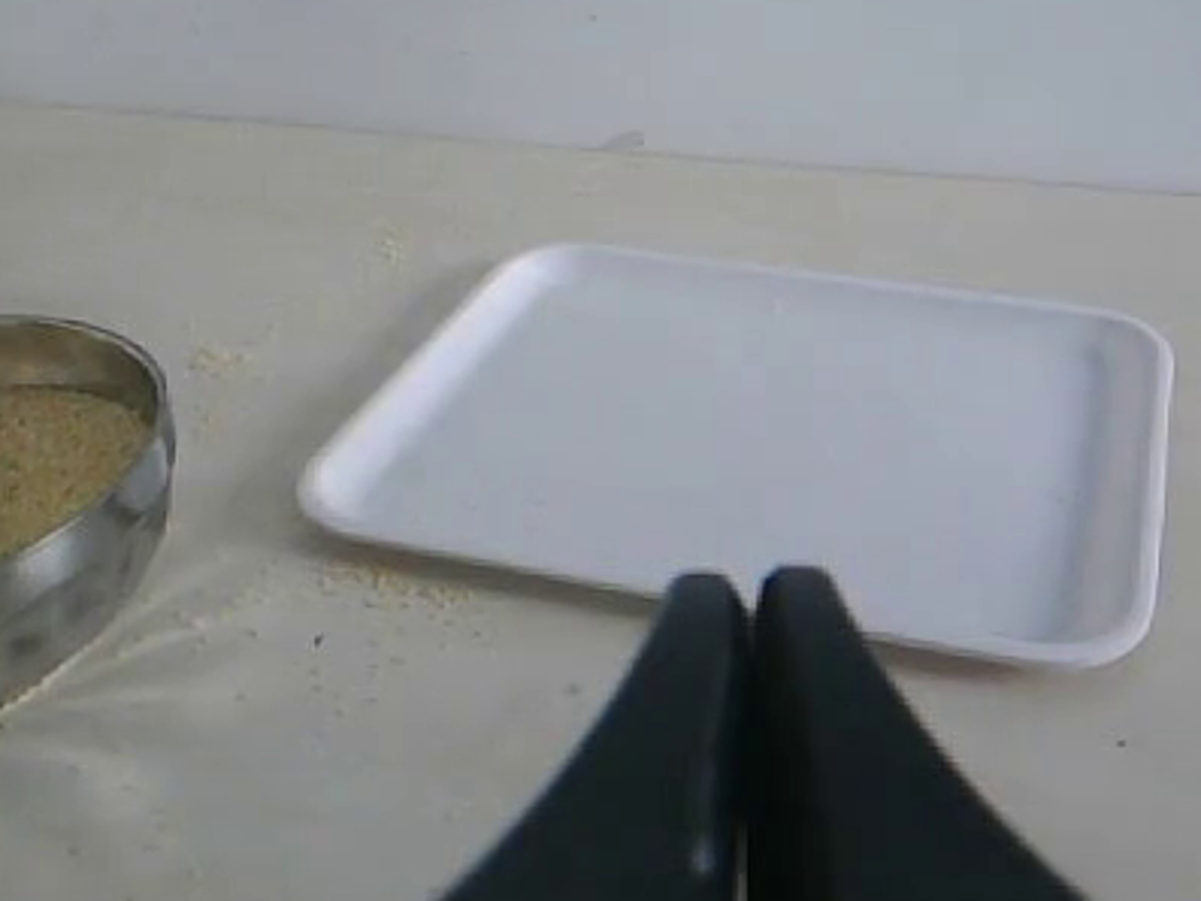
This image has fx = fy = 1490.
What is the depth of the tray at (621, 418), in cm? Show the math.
Physical span ≈ 26.5 cm
Opposite edges: (390, 384), (1164, 503)
Apparent span = √((1164 - 390)² + (503 - 384)²) = 783 px
Distance from the camera = focal length × physical span / apparent span = 1490 × 26.5 / 783 = 50.4 cm
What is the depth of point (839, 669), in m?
0.098
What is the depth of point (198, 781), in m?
0.380
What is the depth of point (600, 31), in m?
0.704
